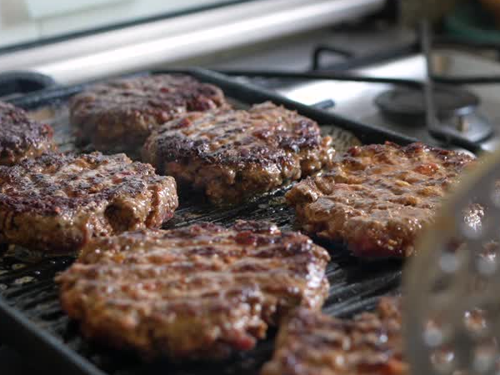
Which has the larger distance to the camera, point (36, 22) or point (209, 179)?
point (36, 22)
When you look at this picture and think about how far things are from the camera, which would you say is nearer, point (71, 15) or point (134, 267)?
point (134, 267)
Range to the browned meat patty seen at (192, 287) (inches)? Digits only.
28.4
